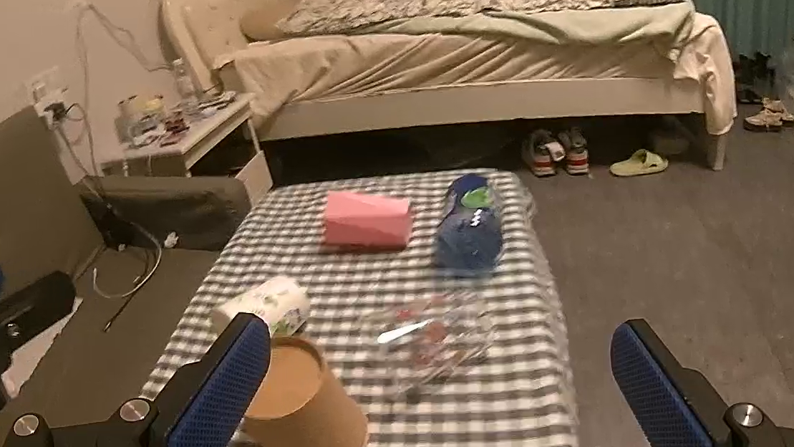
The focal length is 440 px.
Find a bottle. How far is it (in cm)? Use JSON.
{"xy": [468, 239], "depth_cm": 44.0}
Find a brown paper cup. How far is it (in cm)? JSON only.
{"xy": [305, 420], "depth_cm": 24.4}
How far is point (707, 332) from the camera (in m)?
0.91
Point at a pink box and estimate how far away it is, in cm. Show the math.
Location: (356, 220)
Edge pixels: (324, 217), (412, 223)
Size in the image = sqrt((412 - 324)^2 + (223 - 217)^2) = 88 px
Actual size ≈ 10.0 cm
Distance from the camera = focal length * actual size / size in the image = 440 * 10.0 / 88 = 50.0 cm
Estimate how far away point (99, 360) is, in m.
0.61
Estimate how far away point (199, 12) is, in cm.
146.3
